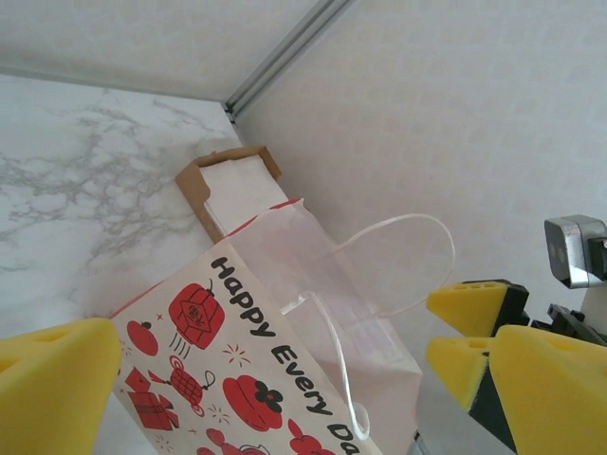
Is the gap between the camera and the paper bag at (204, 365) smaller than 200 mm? No.
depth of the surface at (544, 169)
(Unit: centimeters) ~55.9 cm.
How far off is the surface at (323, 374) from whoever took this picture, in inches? ~10.0 in.
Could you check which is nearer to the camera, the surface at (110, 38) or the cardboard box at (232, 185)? The surface at (110, 38).
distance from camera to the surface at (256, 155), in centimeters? ~73.4 cm.
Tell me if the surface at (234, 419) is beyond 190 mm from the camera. Yes.
